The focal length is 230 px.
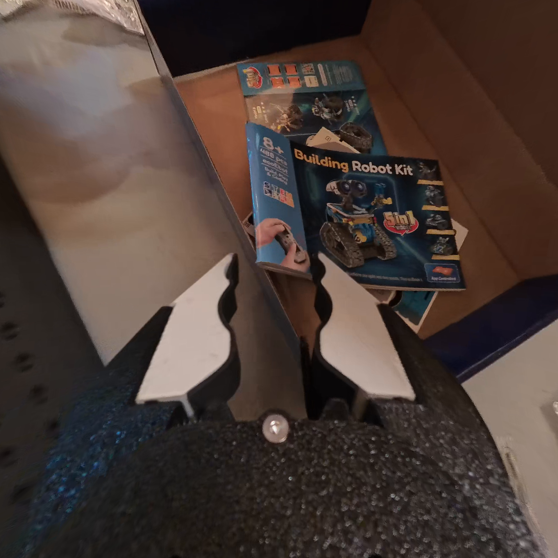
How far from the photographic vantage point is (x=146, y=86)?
21.2 cm

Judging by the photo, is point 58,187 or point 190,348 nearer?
point 190,348

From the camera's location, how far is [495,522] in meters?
0.04

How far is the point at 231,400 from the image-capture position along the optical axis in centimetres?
16.5

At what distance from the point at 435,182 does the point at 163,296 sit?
10.15 inches

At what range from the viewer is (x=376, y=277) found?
18.5 centimetres

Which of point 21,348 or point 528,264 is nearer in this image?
point 21,348

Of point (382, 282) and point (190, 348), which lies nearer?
point (190, 348)

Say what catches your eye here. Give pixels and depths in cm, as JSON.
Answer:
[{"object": "open cardboard box", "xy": [452, 90], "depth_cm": 20.2}]

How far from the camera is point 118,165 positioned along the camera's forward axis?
0.19m

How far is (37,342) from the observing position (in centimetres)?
14.1

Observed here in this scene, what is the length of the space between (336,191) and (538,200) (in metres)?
0.15

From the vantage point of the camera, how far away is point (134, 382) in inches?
2.56

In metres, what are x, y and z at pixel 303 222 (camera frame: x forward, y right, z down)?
(0.174, 0.018, -0.042)

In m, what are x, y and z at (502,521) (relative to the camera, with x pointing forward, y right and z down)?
(0.042, 0.040, 0.044)

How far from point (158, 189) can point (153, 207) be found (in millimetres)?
16

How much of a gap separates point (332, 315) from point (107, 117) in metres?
0.25

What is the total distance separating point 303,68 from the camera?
0.777 ft
